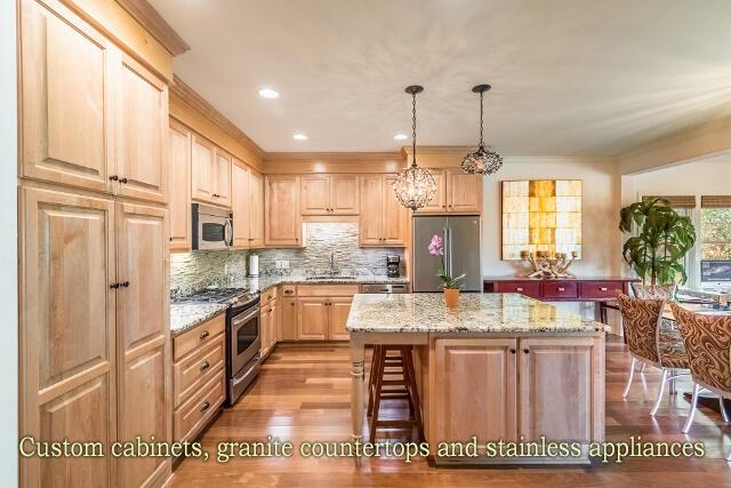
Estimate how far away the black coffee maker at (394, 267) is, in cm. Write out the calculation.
Edge pixels: (393, 255), (393, 277)
Actual size ~ 32.5 cm
Size in the image = 277 - 255 = 22 px
Focal length ~ 340 px
Depth = focal length * actual size / size in the image = 340 * 32.5 / 22 = 502.3 cm
